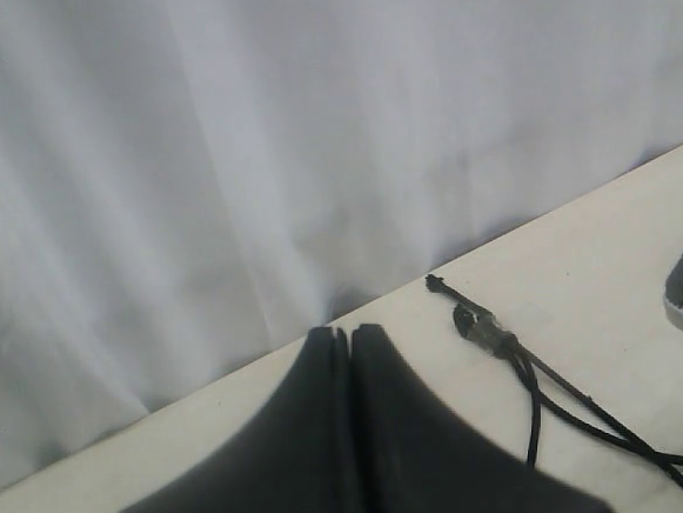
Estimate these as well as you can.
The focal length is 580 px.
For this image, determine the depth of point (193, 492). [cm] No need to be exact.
6cm
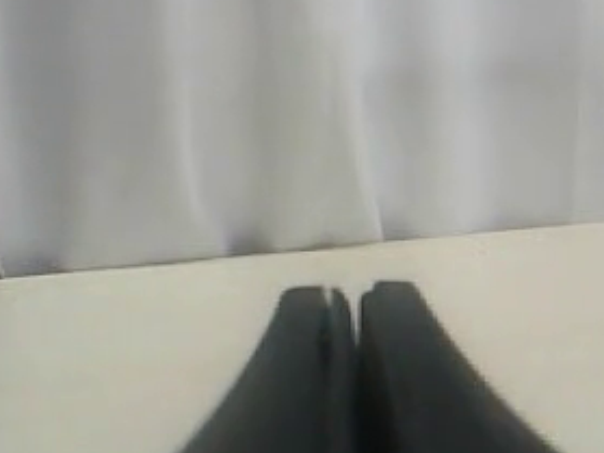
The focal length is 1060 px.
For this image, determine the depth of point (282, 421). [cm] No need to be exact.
9cm
